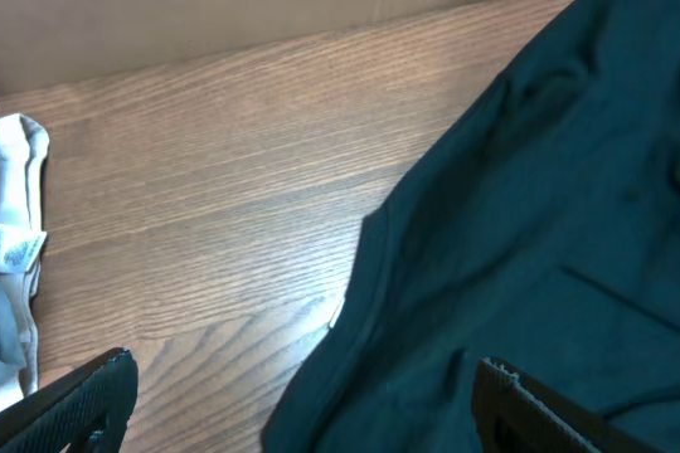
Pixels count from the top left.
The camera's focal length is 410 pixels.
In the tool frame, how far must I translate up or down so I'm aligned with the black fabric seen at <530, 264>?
Down 0.097 meters.
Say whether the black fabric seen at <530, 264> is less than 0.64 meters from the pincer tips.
Yes.
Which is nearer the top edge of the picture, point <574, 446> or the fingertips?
The fingertips.
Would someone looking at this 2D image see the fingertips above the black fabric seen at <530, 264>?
No.
